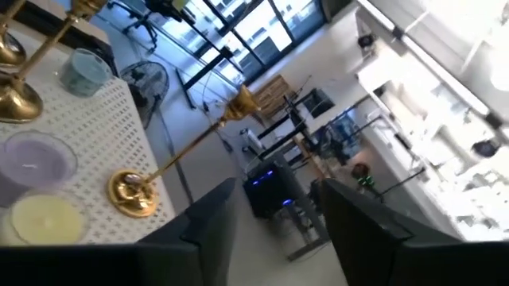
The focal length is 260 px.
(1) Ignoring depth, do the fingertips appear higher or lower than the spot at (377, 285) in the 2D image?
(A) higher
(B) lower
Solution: A
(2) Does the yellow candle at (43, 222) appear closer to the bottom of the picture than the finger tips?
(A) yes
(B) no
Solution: A
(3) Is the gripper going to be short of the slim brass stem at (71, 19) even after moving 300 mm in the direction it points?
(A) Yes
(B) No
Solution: B
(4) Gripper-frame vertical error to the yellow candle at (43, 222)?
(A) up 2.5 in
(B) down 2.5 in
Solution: B
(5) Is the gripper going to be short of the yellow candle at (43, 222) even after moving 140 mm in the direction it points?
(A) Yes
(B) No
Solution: B
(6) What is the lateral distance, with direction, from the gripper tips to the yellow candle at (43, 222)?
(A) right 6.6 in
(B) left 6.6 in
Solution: B
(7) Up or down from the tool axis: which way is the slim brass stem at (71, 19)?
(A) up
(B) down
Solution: A
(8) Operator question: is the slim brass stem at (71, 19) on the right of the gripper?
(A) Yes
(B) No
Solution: B
